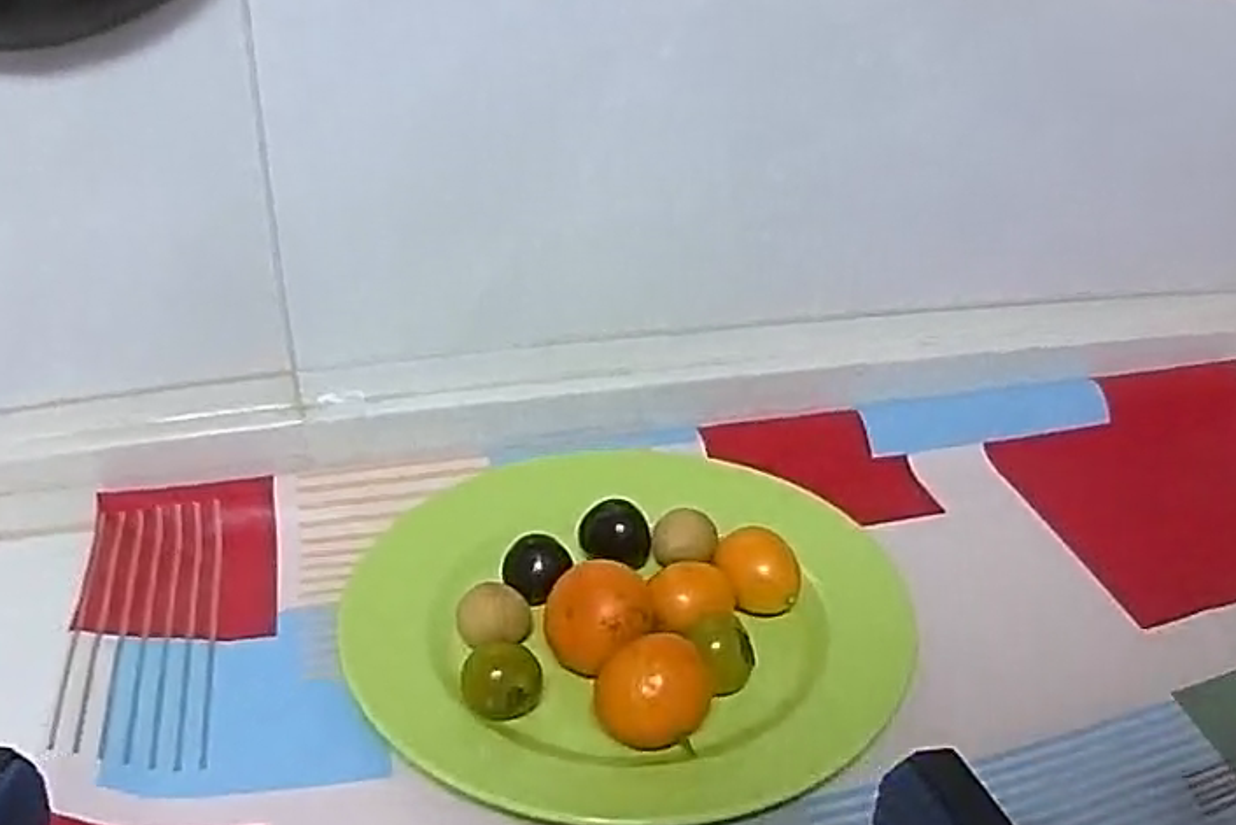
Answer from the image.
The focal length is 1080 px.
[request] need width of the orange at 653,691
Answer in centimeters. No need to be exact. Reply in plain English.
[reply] My estimate is 4 cm.
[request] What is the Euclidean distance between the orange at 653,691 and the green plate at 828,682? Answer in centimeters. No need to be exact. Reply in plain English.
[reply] Estimated: 7 cm.
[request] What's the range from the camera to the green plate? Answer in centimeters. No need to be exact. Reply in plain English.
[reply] Looks like 37 cm.
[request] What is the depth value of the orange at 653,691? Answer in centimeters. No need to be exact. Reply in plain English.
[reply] The camera is 34 cm from the orange at 653,691.
